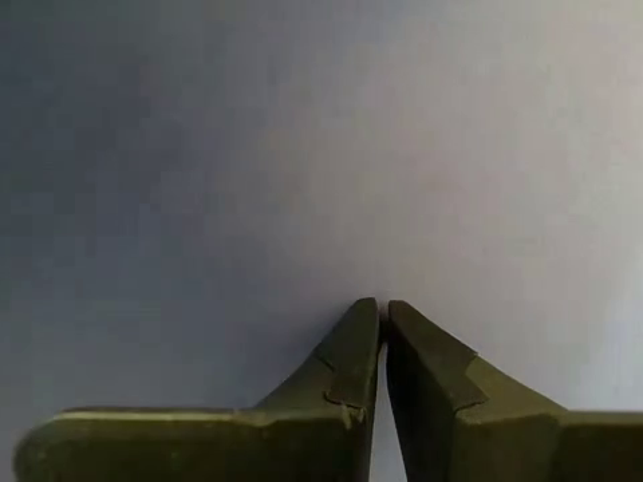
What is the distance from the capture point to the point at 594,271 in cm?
11.4

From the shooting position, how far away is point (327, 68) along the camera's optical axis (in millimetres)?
101

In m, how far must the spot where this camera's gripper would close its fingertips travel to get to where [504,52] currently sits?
0.08

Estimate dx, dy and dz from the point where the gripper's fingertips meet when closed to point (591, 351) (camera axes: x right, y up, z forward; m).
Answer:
(0.060, -0.010, 0.005)

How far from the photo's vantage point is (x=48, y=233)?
0.295 ft

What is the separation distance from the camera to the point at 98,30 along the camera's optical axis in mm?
92

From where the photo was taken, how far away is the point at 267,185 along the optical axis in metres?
0.10

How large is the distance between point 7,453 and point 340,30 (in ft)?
0.38

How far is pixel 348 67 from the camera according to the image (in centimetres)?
10.2

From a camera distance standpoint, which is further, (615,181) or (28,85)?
(615,181)

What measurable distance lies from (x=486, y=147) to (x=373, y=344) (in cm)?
6.2

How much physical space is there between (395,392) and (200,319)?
44mm

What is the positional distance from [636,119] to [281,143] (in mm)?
99

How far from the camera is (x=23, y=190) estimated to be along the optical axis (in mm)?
89

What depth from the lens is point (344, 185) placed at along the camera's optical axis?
0.10 m

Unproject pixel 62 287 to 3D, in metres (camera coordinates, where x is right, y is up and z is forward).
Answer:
(-0.053, -0.009, 0.090)

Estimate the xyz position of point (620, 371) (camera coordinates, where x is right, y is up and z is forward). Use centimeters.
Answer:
(8.3, -3.6, 11.6)

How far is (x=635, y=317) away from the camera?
0.384ft

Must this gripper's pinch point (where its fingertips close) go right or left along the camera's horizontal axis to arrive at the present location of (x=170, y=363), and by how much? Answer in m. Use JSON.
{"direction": "left", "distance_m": 0.045}

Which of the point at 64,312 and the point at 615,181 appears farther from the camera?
the point at 615,181

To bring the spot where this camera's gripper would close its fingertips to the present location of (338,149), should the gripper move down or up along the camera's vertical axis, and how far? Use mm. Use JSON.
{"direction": "up", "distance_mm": 41}

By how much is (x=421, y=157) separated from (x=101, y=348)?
8.3 cm

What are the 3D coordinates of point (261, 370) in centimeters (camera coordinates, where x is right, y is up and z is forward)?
(-1.3, -2.9, 9.7)
